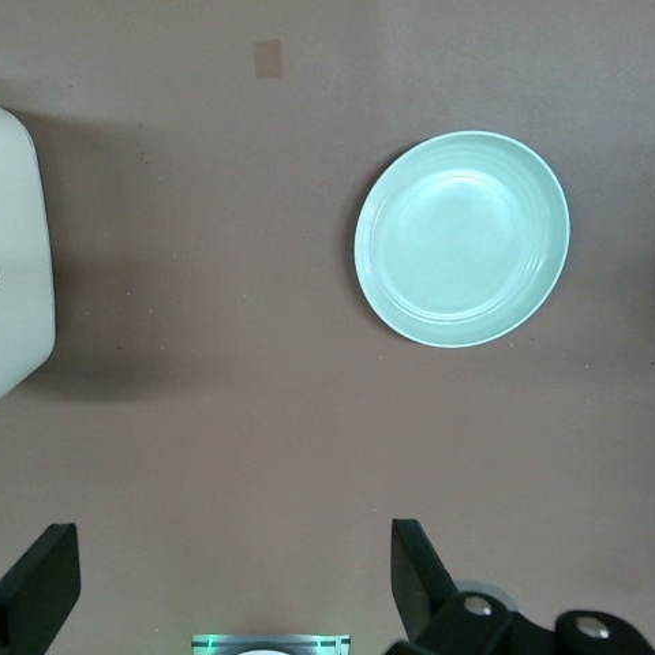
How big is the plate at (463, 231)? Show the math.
Real size ≈ 19.9 cm
Opposite edges: (382, 319), (541, 160)
Size in the image = √((541 − 382)² + (319 − 160)²) = 225 px
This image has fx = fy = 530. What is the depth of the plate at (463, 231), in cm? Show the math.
Distance from the camera = focal length × real size ÷ size in the image = 530 × 19.9 ÷ 225 = 46.9 cm
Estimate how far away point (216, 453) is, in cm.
57.2
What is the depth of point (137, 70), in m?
0.463
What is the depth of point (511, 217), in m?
0.492
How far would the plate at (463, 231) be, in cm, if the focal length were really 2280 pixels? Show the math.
Distance from the camera = focal length × real size ÷ size in the image = 2280 × 19.9 ÷ 225 = 201.7 cm
